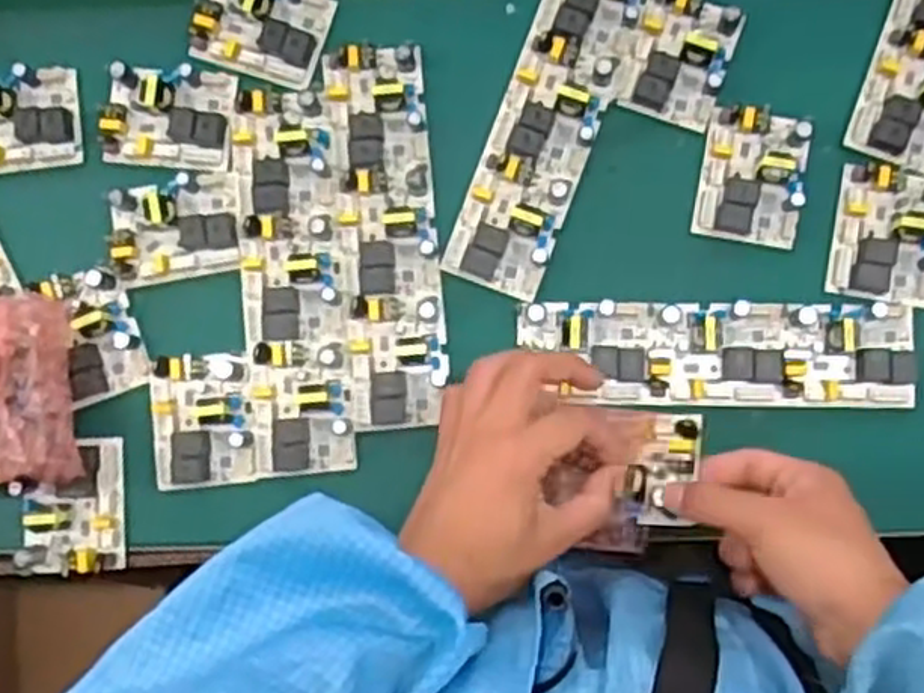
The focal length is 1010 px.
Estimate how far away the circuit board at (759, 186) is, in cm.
61.7
